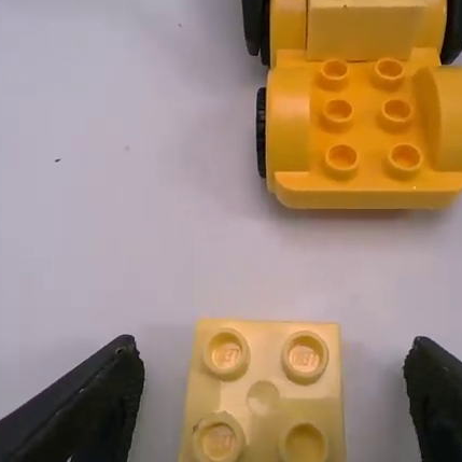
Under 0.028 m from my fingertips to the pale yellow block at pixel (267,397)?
yes

